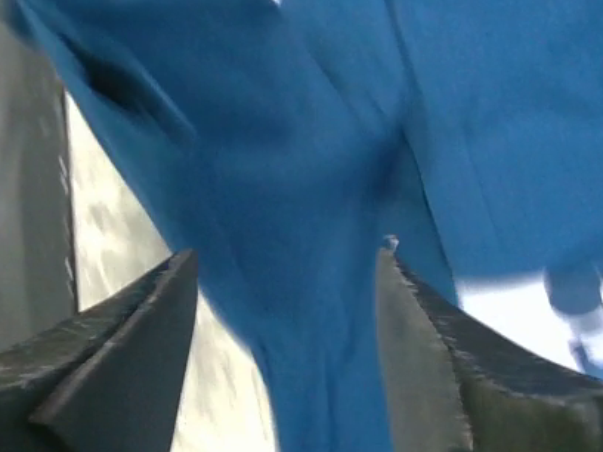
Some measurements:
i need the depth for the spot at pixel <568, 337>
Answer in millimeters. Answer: The spot at pixel <568, 337> sits about 258 millimetres away.
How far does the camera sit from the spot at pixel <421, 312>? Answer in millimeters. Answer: Roughly 102 millimetres.
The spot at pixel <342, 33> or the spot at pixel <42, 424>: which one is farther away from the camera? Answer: The spot at pixel <342, 33> is the farther one.
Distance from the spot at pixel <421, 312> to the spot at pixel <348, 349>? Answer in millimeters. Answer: Somewhere around 195 millimetres.
